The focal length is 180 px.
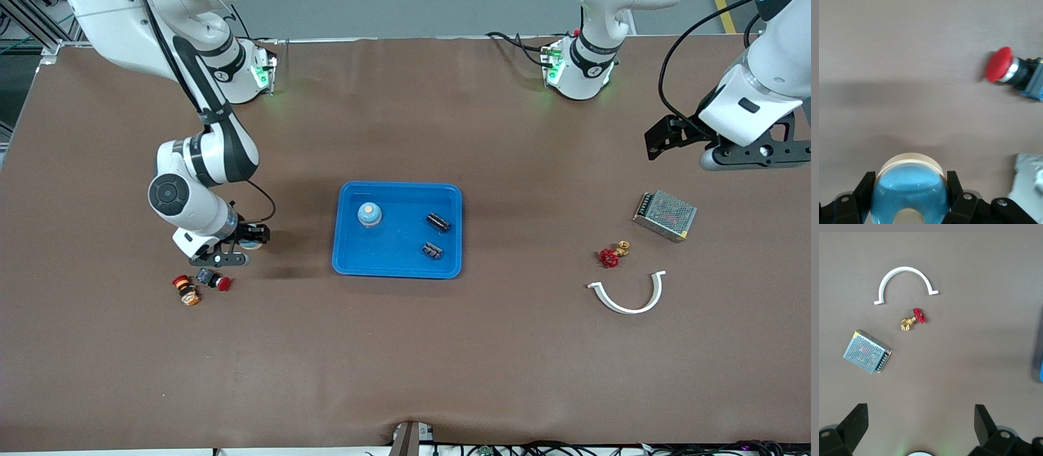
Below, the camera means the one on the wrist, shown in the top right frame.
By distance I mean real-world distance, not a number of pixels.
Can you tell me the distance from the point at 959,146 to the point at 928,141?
4.0 centimetres

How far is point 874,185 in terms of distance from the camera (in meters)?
0.140

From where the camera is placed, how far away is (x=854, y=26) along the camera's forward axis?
197mm

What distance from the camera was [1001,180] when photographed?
0.798 feet

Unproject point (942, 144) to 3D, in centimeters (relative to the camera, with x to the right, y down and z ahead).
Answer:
(1.4, 4.0, 22.9)

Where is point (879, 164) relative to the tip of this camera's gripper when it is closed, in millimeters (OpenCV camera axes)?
(-49, 9, 71)

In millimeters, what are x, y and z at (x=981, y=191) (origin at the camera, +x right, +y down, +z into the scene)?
(68, 108, 246)

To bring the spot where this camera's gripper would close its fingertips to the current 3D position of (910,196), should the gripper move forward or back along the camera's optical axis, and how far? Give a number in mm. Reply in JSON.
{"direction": "back", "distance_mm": 45}

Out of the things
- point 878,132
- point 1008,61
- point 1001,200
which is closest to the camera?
point 1001,200

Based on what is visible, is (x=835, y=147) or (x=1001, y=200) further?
(x=835, y=147)

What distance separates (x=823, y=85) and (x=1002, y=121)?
222 mm

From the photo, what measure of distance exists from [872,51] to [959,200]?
0.176 meters

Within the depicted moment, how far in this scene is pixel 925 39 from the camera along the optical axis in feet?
0.664

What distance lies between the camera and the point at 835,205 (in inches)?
4.04

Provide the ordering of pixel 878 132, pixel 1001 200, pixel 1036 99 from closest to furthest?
pixel 1001 200
pixel 1036 99
pixel 878 132

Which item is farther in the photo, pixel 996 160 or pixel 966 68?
pixel 996 160

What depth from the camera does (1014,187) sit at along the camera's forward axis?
23.7 centimetres

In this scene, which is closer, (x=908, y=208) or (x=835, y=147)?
(x=908, y=208)

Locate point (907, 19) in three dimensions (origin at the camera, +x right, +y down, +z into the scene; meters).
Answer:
(-0.026, -0.102, 0.197)

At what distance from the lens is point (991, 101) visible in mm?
221

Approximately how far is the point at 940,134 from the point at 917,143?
0.103 ft

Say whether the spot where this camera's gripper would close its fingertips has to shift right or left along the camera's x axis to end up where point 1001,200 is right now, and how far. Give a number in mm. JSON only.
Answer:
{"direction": "right", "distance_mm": 59}

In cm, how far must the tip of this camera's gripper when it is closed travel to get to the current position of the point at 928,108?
8.7

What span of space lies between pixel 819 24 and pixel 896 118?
0.136 metres

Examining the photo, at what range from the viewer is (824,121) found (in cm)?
21.9

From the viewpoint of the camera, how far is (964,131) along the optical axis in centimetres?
22.7

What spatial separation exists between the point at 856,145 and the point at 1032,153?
0.226m
